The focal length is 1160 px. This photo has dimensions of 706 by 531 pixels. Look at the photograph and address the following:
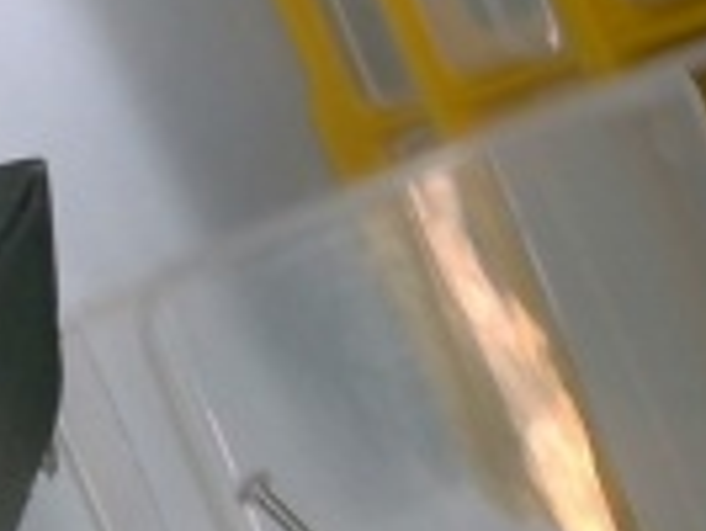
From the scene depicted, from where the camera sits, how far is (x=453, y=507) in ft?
1.418

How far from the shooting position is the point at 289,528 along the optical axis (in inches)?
16.47

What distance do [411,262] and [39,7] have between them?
15.7 centimetres

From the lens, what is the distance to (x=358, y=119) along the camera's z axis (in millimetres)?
392

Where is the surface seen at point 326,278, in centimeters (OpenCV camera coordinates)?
(-1.0, 0.4, 41.9)

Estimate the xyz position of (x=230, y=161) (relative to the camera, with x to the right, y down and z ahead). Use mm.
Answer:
(-44, -37, 410)

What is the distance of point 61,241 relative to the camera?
1.304 feet

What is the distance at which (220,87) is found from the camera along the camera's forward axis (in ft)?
1.338

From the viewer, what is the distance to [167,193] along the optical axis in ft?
1.327

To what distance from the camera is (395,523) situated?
42.7 cm

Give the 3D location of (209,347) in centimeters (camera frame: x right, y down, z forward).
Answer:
(-5.1, 2.8, 41.0)

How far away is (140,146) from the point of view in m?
0.402

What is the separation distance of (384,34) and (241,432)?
165mm

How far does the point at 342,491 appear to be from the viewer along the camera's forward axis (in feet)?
1.385
